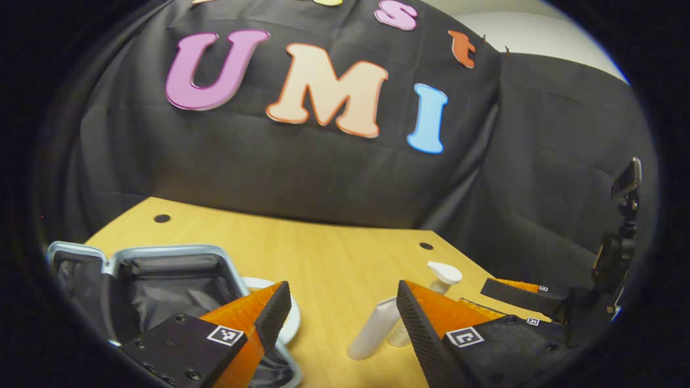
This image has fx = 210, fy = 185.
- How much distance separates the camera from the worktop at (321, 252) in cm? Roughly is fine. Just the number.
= 49
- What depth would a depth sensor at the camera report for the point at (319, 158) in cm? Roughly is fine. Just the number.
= 60
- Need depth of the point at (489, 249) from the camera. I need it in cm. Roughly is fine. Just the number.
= 66
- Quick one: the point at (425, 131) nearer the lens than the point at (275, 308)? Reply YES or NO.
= NO
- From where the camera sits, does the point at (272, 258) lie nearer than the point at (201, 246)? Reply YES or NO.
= NO
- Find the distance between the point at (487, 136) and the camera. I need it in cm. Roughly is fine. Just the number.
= 75
